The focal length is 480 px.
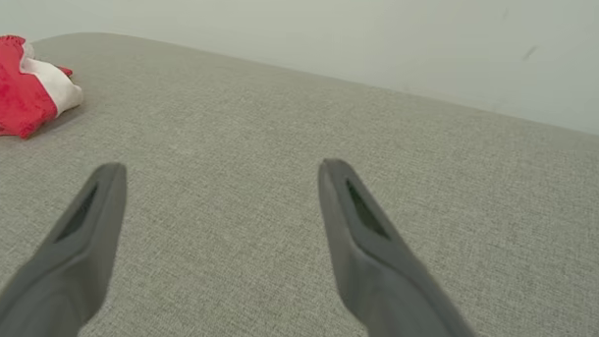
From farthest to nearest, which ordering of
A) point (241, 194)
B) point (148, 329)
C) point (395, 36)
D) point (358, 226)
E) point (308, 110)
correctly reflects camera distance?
point (395, 36), point (308, 110), point (241, 194), point (148, 329), point (358, 226)

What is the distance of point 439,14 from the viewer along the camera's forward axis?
0.56 meters

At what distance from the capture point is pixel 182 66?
0.48 m

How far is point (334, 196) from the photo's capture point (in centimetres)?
10.2

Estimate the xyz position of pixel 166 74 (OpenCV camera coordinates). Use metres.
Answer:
(-0.128, -0.092, 0.454)

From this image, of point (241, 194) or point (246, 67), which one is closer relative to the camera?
point (241, 194)

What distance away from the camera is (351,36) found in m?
0.62

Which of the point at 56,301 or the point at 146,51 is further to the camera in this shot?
the point at 146,51

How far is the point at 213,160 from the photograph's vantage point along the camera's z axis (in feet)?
1.06

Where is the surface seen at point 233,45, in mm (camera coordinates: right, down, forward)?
(-98, -182, 703)

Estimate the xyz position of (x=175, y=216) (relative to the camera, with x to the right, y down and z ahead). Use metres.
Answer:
(-0.073, 0.028, 0.277)

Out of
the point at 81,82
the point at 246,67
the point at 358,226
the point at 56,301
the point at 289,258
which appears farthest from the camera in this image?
the point at 246,67

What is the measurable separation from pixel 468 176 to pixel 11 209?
0.29 meters

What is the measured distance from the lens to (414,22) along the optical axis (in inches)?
22.72

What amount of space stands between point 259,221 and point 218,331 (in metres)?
0.07

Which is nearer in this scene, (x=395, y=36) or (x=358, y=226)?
(x=358, y=226)

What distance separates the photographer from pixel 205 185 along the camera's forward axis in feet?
0.98

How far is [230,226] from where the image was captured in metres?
0.27

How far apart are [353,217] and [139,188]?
0.750 ft

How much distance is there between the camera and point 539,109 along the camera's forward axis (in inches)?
22.17

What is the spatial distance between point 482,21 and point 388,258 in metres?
0.52

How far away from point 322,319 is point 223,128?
0.593ft

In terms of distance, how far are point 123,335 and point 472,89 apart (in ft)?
1.62
